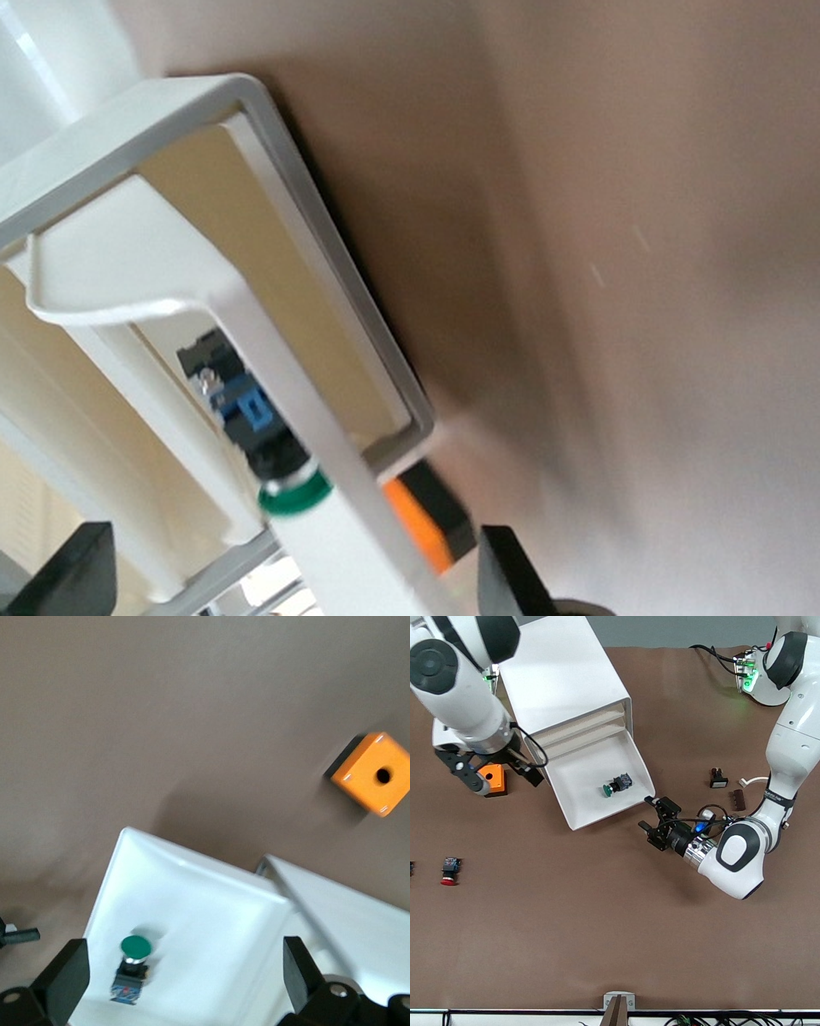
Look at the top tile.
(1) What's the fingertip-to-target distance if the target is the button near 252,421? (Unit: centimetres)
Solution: 9.2 centimetres in a straight line.
